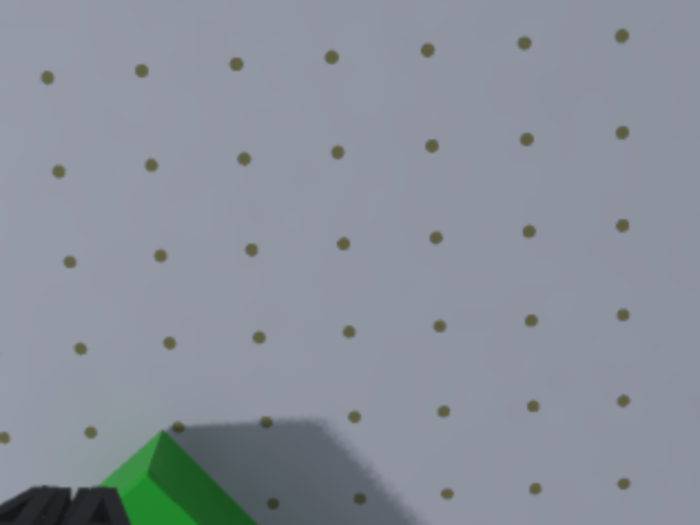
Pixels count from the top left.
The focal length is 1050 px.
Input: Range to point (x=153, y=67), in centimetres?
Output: 28.2 cm.
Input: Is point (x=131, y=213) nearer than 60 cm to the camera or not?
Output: Yes
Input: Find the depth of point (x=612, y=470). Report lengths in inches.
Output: Maybe 12.4 in.
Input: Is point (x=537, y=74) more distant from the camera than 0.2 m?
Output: Yes
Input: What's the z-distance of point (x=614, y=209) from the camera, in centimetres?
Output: Depth: 29.6 cm.
